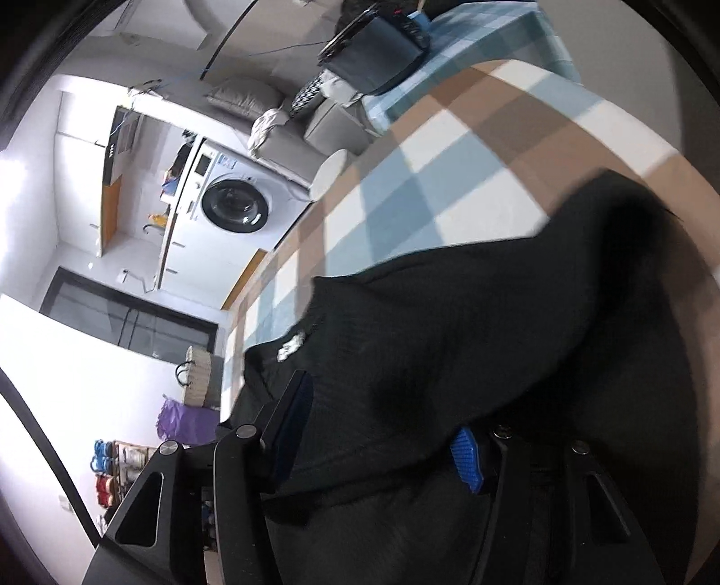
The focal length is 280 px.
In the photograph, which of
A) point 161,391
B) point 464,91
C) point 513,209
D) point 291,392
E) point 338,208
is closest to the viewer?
point 291,392

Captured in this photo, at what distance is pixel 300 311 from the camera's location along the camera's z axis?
12.42 inches

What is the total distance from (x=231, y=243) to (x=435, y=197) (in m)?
2.247

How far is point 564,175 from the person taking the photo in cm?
12.1

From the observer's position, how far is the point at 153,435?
1.278 m

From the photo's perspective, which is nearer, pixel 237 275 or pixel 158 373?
pixel 158 373

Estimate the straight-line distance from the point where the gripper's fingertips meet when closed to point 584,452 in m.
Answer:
0.098

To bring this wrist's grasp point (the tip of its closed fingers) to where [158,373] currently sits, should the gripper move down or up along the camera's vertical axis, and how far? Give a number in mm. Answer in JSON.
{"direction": "down", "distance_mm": 425}

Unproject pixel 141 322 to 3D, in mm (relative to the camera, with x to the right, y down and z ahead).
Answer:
(-2419, 129, 2160)

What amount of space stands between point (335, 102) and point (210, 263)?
6.054ft

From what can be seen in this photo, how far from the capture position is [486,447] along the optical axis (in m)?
0.073

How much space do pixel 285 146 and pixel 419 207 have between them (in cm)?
132.4

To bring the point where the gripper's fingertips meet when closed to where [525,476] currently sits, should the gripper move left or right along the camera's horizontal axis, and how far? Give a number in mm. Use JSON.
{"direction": "right", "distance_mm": 40}

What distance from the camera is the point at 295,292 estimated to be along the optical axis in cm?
34.5

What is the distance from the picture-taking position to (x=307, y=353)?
0.256 metres

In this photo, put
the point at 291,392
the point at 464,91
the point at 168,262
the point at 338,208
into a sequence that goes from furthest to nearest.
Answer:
the point at 168,262
the point at 338,208
the point at 464,91
the point at 291,392

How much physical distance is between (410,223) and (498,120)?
12.2 centimetres

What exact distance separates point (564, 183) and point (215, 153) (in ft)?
6.071

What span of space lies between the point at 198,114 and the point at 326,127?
2.829 ft

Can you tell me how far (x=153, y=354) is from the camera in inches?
86.05

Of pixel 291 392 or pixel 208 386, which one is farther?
pixel 208 386

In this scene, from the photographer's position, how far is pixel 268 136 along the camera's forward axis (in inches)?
44.03

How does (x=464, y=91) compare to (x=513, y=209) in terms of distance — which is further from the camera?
(x=464, y=91)

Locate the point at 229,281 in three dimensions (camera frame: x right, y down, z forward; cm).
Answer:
(-139.3, -29.4, 247.3)

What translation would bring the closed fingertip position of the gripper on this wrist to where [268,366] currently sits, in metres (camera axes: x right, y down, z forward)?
(-0.126, 0.031, 0.188)

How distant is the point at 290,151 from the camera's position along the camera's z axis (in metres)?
1.219

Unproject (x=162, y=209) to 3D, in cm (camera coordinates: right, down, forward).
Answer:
(-213.5, -103.7, 209.6)
